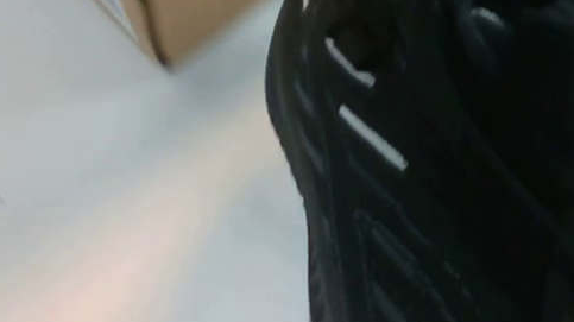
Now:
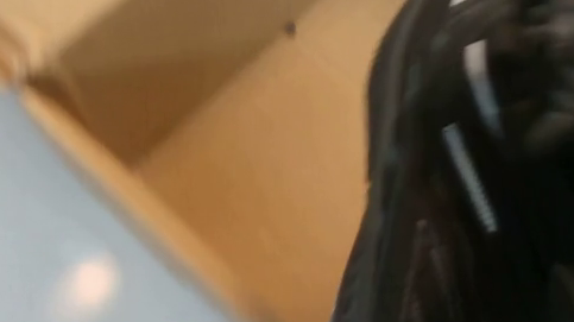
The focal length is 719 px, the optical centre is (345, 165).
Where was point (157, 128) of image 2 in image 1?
out of view
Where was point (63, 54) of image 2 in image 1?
out of view
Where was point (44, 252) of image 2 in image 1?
out of view
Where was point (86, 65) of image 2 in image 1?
out of view
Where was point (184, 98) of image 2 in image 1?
out of view
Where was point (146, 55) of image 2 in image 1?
out of view
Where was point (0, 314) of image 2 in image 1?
out of view
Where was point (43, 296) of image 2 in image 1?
out of view
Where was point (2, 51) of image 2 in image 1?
out of view
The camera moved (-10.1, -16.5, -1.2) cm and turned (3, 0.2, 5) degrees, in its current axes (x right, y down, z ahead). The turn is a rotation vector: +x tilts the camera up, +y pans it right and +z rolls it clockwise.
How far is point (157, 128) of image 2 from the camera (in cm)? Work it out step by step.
Same point in image 1: out of view, so can't triangulate
Depth by eye ≈ 40.4 cm
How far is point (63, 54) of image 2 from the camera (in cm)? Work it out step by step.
Same point in image 1: out of view, so can't triangulate
Depth by eye ≈ 30.3 cm
